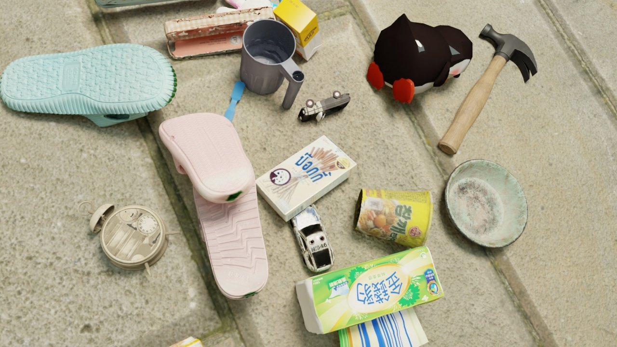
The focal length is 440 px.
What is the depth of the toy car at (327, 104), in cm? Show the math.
Edges: (297, 116), (350, 99)
Real size across the line of sight: about 9.6 cm
Size in pixels = sqrt((350 - 297)^2 + (116 - 99)^2) = 56 px
Distance = focal length * real size / size in pixels = 440 * 9.6 / 56 = 75.4 cm
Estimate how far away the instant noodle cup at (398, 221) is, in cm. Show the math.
Edges: (354, 219), (432, 218)
Real size across the line of sight: about 12.4 cm
Size in pixels = sqrt((432 - 354)^2 + (219 - 218)^2) = 78 px
Distance = focal length * real size / size in pixels = 440 * 12.4 / 78 = 69.9 cm
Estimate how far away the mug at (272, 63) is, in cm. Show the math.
Edges: (283, 23), (283, 108)
Real size across the line of sight: about 14.1 cm
Size in pixels = 108 - 23 = 85 px
Distance = focal length * real size / size in pixels = 440 * 14.1 / 85 = 73.0 cm
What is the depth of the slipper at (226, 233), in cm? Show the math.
Edges: (194, 189), (258, 292)
Real size across the line of sight: about 18.1 cm
Size in pixels = sqrt((258 - 194)^2 + (292 - 189)^2) = 121 px
Distance = focal length * real size / size in pixels = 440 * 18.1 / 121 = 65.8 cm
